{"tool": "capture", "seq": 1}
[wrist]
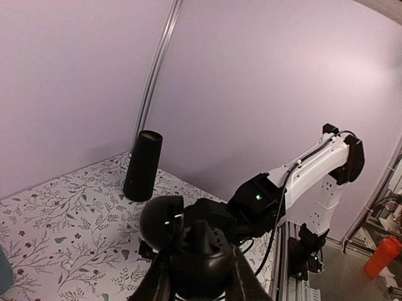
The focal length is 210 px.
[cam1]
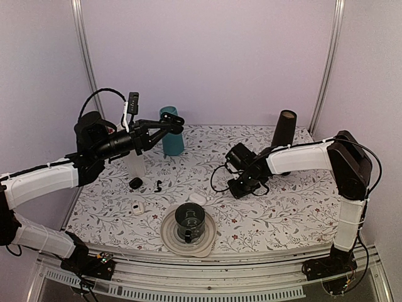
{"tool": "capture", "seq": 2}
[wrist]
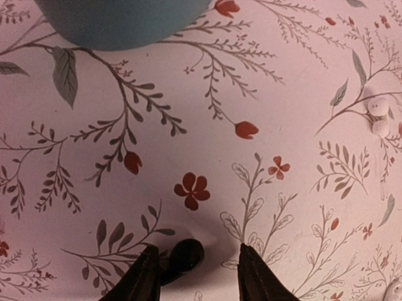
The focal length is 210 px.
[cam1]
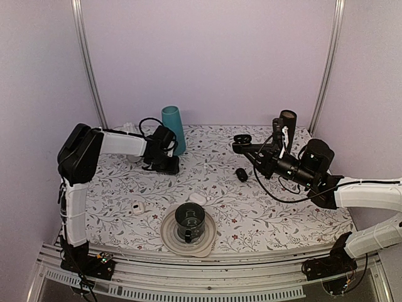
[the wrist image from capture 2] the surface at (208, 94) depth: 4.0 in.
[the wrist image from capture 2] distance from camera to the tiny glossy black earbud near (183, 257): 3.8 in.
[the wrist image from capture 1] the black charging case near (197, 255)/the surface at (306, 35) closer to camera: The black charging case near (197, 255).
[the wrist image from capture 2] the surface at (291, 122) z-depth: 4.2 in.
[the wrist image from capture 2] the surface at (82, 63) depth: 3.8 in.
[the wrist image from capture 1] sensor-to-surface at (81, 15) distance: 17.1 in.
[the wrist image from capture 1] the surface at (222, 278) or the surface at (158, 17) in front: The surface at (222, 278).
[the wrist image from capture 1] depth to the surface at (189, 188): 32.0 in.
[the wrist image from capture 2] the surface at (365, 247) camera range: 4.3 in.
